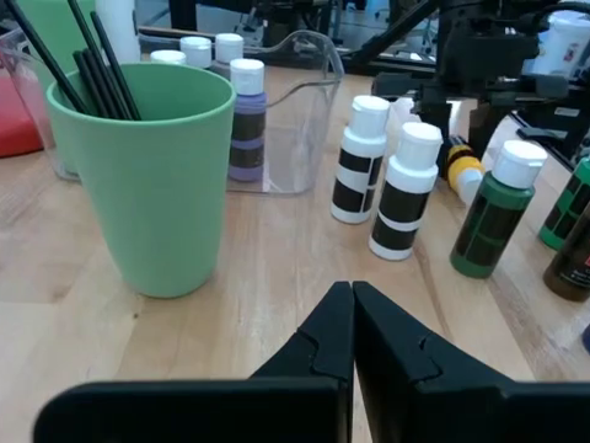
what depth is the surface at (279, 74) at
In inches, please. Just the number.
25.2
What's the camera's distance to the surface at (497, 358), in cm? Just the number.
23.7
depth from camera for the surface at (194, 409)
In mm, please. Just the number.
36
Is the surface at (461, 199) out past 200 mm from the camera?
Yes
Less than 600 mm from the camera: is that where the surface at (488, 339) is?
Yes
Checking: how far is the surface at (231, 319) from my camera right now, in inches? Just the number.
9.6
